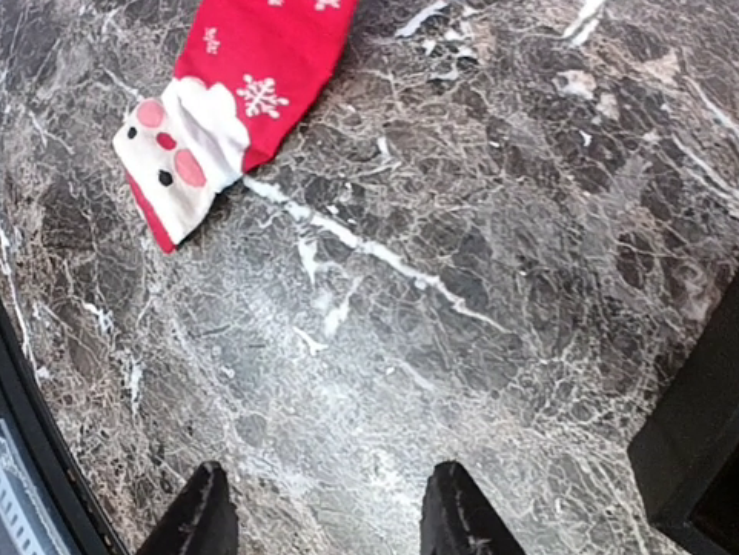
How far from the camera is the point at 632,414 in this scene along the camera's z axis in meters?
0.169

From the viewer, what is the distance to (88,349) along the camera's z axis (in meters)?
0.275

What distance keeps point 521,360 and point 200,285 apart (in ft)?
0.496

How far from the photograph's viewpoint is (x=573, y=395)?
17.8 centimetres

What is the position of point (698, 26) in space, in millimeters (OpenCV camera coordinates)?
(131, -100, 166)

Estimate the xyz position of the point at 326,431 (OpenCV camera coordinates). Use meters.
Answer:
(-0.018, 0.064, 0.214)

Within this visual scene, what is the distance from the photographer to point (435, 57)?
0.207 meters

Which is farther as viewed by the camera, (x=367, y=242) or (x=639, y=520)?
(x=367, y=242)

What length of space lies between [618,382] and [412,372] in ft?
0.258

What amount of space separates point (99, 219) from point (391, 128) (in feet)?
0.593

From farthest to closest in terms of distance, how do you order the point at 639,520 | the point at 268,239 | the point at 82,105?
the point at 82,105
the point at 268,239
the point at 639,520

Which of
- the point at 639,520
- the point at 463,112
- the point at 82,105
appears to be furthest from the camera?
the point at 82,105

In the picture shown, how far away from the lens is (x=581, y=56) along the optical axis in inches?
7.25

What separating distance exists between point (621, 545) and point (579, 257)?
0.109 metres

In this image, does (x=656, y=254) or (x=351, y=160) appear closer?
(x=656, y=254)

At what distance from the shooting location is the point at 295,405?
0.723 feet

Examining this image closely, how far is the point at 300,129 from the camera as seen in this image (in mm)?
229

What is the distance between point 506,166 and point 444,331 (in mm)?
67

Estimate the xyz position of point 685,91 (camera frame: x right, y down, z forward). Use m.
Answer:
(0.121, -0.071, 0.168)

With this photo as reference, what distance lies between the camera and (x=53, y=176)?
30.2cm

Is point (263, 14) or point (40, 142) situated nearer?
point (263, 14)

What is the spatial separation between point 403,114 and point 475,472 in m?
0.145

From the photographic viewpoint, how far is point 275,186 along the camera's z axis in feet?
0.761
